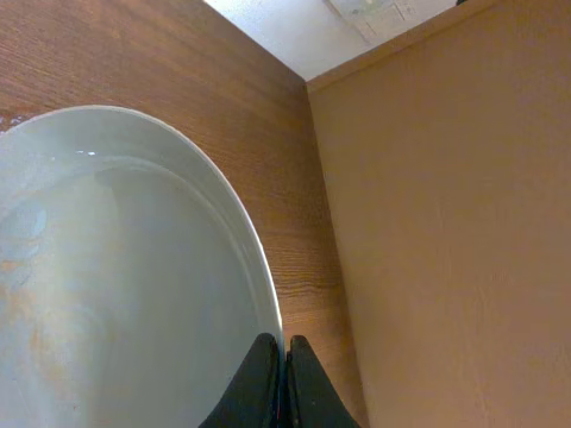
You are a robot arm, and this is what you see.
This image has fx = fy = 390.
depth of pixel (x=393, y=246)
Use mm.
673 mm.
depth of pixel (x=483, y=291)
Use mm.
589 mm.
depth of pixel (x=268, y=222)
Use mm.
555 mm.
depth of pixel (x=306, y=180)
Use mm.
705 mm.
depth of pixel (x=236, y=52)
Use mm.
619 mm.
